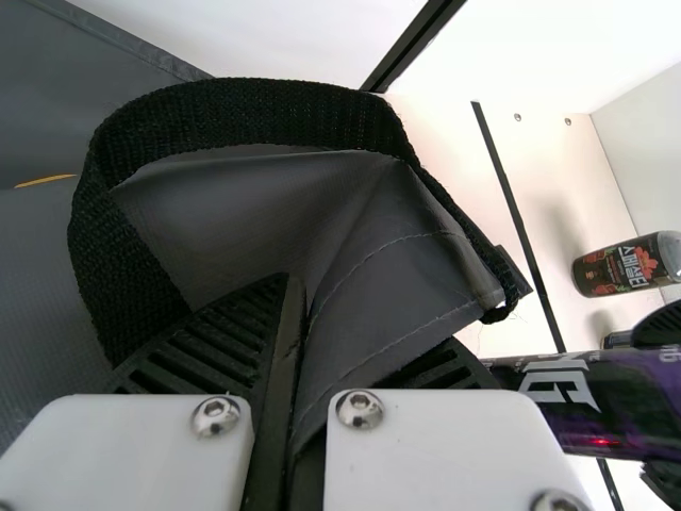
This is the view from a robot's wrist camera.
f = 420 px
Input: camera to the spot at pixel (434, 82) distance pls
Output: approximately 523 mm
Input: Which is nearer to the camera, would you say: the spot at pixel (427, 149) or the spot at pixel (425, 26)?
Output: the spot at pixel (425, 26)
Input: Report the depth value at the bottle at (628, 266).
Output: approximately 522 mm
Input: Looking from the camera, how much further away is the spot at pixel (531, 141) than the spot at pixel (352, 66)?
Output: approximately 185 mm
Input: What's the range from the camera to the spot at pixel (367, 78)?
Output: approximately 477 mm
Input: Quick one: depth of the spot at pixel (302, 69)?
Output: approximately 434 mm
